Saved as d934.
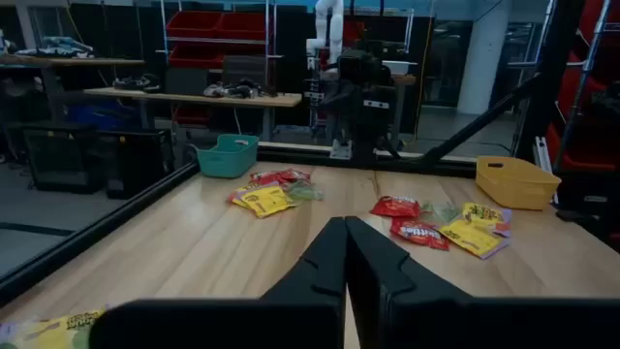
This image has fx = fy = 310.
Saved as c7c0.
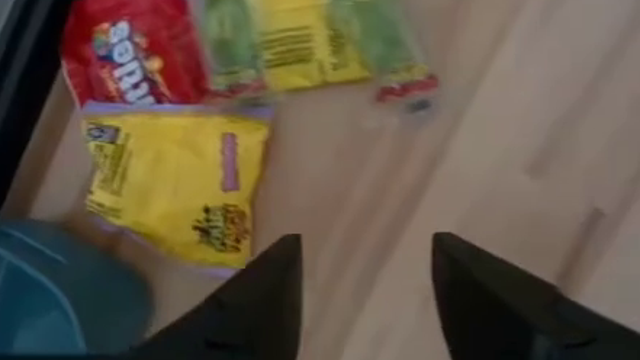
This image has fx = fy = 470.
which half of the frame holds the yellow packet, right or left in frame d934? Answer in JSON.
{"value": "right"}
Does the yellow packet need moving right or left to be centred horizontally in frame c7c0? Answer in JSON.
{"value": "right"}
